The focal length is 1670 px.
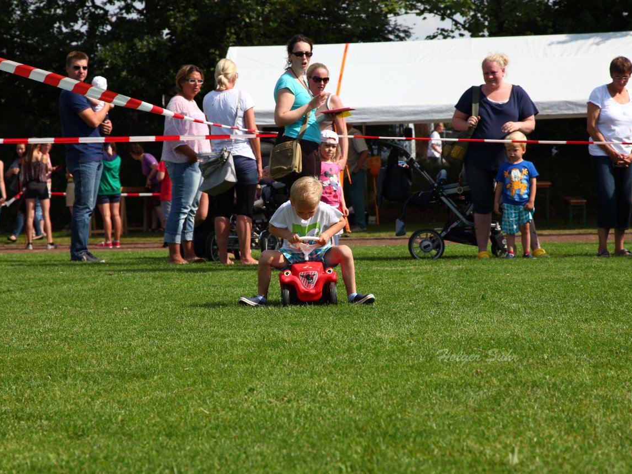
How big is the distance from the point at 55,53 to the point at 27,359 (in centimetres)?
3997

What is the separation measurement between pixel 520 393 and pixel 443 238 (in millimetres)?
12741

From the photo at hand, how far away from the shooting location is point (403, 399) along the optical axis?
616 centimetres

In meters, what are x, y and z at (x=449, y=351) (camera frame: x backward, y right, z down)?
(-7.78, 0.62, 0.53)

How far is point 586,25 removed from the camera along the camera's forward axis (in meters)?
44.1

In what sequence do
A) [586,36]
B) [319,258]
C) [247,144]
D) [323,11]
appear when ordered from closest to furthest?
1. [319,258]
2. [247,144]
3. [586,36]
4. [323,11]

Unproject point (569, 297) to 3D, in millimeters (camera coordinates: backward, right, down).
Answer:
(-11353, 1718, 413)

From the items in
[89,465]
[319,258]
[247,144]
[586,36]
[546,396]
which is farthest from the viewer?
[586,36]

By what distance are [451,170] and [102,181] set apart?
2072 centimetres

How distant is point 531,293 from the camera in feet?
38.8

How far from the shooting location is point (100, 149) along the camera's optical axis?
1890 cm

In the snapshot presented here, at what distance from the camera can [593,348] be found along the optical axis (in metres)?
7.84

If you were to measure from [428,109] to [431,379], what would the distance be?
23.7m

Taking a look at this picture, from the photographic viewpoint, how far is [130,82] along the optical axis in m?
44.6

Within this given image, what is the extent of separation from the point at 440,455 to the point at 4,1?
43984 mm

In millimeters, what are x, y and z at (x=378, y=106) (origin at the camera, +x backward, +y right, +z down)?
(-30575, 1138, -2392)

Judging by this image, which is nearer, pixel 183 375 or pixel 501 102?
pixel 183 375

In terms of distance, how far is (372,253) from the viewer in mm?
20664

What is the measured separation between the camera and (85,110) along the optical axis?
715 inches

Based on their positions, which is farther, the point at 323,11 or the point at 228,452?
the point at 323,11

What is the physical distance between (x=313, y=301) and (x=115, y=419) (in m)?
5.20

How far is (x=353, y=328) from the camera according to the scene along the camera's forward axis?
905 cm
